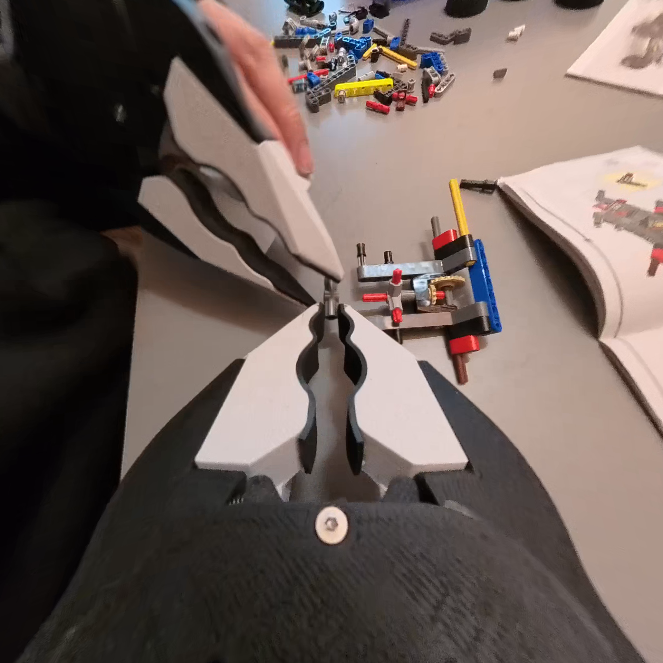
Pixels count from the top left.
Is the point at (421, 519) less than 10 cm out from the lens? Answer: yep
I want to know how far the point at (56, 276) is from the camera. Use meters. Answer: About 0.184 m.
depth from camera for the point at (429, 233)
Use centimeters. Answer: 19.4 cm from the camera.
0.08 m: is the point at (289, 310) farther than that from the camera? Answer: yep
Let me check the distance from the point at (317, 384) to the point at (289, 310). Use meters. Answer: 0.054 m
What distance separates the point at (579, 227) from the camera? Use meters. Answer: The depth is 0.158 m.
